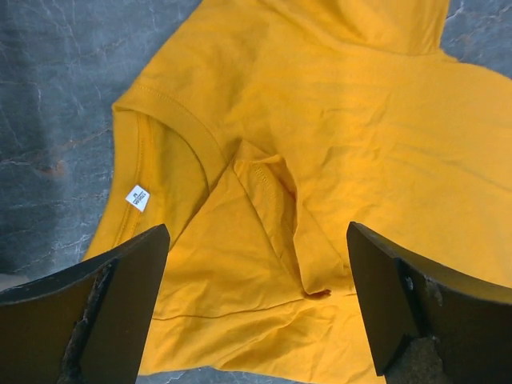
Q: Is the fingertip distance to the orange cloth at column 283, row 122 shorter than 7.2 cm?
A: No
